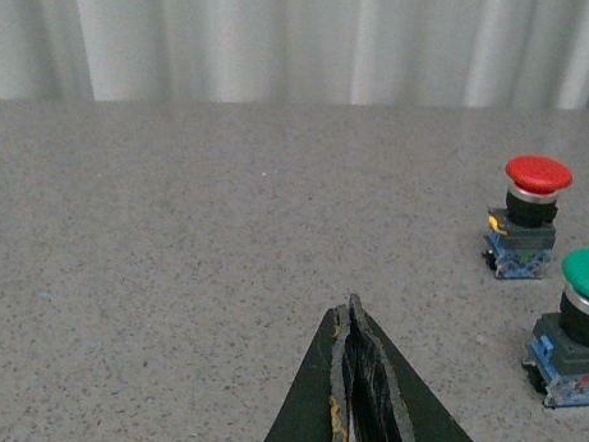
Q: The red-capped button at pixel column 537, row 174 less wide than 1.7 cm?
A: no
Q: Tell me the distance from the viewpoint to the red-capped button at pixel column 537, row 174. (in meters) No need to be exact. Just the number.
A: 0.30
